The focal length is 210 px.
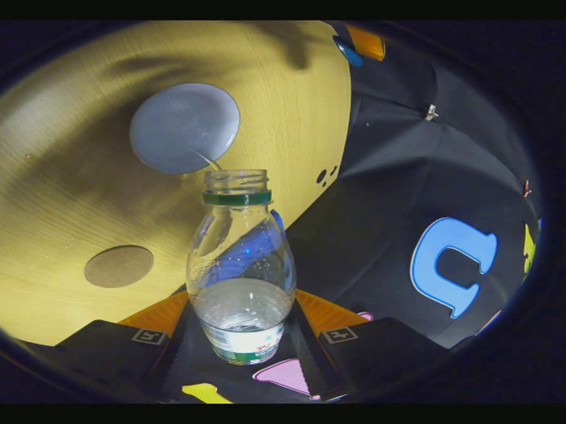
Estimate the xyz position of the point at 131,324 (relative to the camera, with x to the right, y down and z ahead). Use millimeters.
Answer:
(-72, 63, 66)

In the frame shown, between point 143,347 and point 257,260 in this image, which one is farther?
point 257,260

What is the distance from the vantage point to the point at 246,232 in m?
0.093

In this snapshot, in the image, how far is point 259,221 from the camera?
9.6 cm

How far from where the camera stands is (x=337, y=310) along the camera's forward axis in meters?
0.106

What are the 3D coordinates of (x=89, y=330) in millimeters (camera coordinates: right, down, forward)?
(-80, 58, 43)

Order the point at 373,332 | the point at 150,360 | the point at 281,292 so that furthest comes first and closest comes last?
the point at 281,292, the point at 373,332, the point at 150,360

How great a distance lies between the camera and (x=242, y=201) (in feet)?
0.295

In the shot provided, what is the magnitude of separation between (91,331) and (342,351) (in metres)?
0.108

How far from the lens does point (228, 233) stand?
0.091 meters

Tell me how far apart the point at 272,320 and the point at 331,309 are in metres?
0.036

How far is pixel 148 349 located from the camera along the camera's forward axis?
1.90 inches

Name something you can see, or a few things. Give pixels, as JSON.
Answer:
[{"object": "water bottle", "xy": [241, 268]}, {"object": "bench", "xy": [46, 193]}, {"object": "teacup", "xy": [185, 128]}, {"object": "coaster", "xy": [118, 267]}]

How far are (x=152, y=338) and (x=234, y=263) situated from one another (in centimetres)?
5.5

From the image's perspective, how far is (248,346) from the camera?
97 mm

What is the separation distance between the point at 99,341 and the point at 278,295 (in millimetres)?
91

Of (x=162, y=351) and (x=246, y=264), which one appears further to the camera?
(x=246, y=264)

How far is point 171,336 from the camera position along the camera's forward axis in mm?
66
